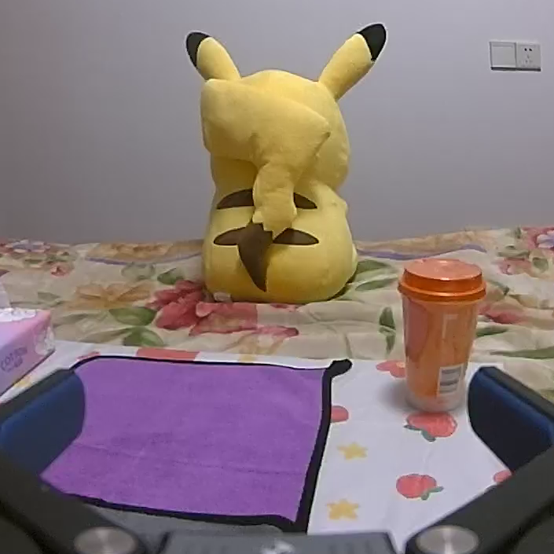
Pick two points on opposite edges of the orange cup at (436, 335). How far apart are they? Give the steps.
Actual span ≈ 6.6 cm
Opposite edges: (404, 335), (475, 335)
Span in pixels = 475 - 404 = 71 px
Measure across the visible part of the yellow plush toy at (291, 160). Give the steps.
Actual span ≈ 35.9 cm
Opposite edges: (287, 72), (298, 302)
Span in pixels = sqrt((298 - 287)^2 + (302 - 72)^2) = 230 px
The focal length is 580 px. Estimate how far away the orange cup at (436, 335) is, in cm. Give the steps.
Distance from the camera = focal length * actual span / span in pixels = 580 * 6.6 / 71 = 53.9 cm
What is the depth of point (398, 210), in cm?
187.1
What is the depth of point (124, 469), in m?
0.440
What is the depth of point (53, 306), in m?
0.902
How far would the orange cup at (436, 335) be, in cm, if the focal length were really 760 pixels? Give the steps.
Distance from the camera = focal length * actual span / span in pixels = 760 * 6.6 / 71 = 70.6 cm
